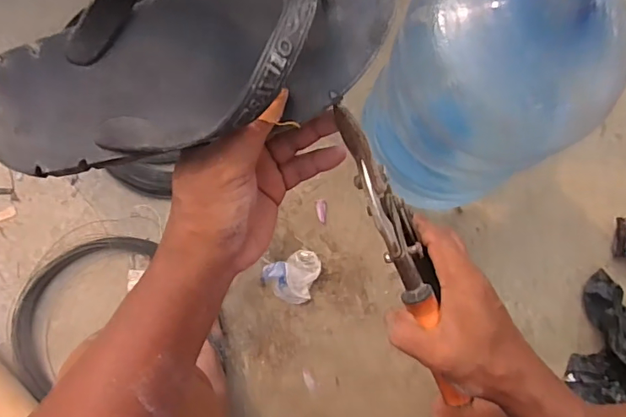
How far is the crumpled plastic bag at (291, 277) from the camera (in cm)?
84.1
